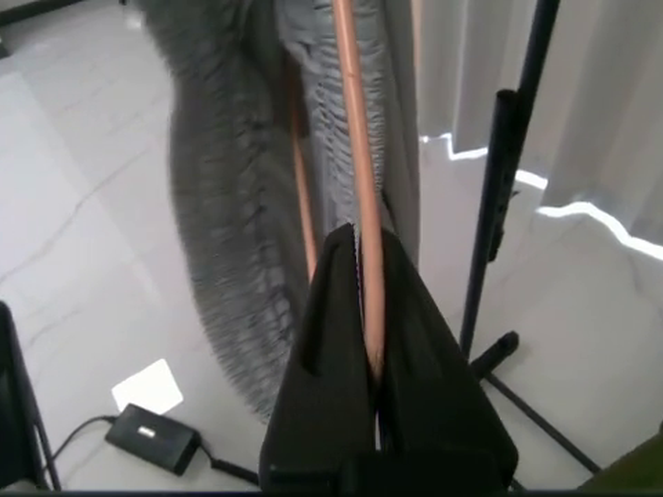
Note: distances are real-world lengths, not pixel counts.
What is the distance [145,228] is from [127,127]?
2.552 feet

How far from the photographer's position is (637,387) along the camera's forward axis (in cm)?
100.9

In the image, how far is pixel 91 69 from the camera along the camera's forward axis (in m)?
2.611

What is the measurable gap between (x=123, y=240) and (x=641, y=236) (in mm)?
1617

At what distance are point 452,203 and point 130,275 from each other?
3.520 feet

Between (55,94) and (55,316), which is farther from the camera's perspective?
(55,94)

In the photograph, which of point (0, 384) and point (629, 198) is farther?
point (629, 198)

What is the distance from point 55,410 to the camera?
1120mm

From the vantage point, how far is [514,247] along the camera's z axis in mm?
1327

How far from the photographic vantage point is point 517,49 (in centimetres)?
127.5

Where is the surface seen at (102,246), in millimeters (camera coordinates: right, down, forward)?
(-796, -7, 1527)

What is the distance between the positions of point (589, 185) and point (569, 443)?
75.2 centimetres

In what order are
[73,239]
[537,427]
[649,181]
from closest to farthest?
[537,427] < [649,181] < [73,239]

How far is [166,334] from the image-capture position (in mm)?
1246

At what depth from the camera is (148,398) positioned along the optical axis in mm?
1118

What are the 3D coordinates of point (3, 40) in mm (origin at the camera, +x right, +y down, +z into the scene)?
(-2397, -1519, 3155)

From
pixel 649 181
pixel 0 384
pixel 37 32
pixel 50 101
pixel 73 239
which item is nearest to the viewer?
pixel 0 384

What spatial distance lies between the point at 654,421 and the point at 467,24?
113.5cm

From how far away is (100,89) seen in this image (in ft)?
7.888

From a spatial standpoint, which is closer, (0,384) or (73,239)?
(0,384)

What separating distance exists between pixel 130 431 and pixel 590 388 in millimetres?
1070

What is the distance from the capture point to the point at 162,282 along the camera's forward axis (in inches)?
54.52

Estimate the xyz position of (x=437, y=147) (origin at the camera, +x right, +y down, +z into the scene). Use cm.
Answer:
(39.5, -38.0, 167.6)
